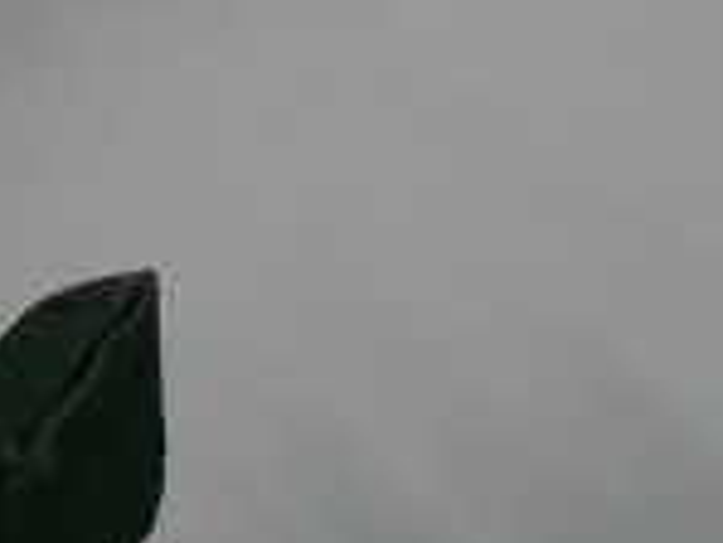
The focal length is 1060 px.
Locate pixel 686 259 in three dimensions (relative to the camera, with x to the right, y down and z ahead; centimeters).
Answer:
(7.1, -0.3, 22.7)

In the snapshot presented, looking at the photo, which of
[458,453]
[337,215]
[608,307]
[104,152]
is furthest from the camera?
[104,152]

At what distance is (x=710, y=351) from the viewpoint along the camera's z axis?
210 millimetres

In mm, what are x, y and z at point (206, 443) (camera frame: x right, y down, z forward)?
(-30, 33, 205)

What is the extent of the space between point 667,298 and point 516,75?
0.08 m

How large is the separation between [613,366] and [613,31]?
0.11 meters

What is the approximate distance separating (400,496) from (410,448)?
0.41 inches

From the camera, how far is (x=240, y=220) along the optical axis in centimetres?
24.4

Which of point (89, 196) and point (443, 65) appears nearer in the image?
point (89, 196)

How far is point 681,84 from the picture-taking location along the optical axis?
0.27 metres

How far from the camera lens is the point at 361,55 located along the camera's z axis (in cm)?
28.3

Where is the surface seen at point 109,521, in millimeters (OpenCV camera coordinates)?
(-20, 20, 87)

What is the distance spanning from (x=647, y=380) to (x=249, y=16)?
0.518 ft

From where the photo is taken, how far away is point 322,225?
0.792 feet

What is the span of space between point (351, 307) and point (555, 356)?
0.144 ft

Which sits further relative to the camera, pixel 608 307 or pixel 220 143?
pixel 220 143

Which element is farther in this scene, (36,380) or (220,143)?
(220,143)

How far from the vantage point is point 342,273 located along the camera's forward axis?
231mm

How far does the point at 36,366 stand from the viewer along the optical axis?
8.4cm

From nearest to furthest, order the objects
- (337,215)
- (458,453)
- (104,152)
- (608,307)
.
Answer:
(458,453)
(608,307)
(337,215)
(104,152)

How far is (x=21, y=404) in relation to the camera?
0.254ft

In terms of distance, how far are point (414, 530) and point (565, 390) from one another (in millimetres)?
42

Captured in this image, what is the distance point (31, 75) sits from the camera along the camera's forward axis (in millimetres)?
288
